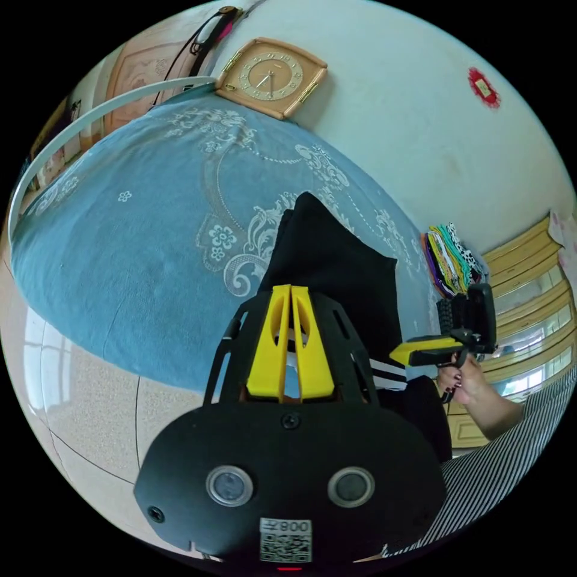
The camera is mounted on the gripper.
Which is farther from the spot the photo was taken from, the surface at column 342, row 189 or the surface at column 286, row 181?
The surface at column 342, row 189.
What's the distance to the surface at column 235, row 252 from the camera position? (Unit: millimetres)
239 mm.
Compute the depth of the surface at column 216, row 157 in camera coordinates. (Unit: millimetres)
276 mm.
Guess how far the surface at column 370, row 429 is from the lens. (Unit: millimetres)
43 mm.
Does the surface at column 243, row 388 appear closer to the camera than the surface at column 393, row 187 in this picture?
Yes.
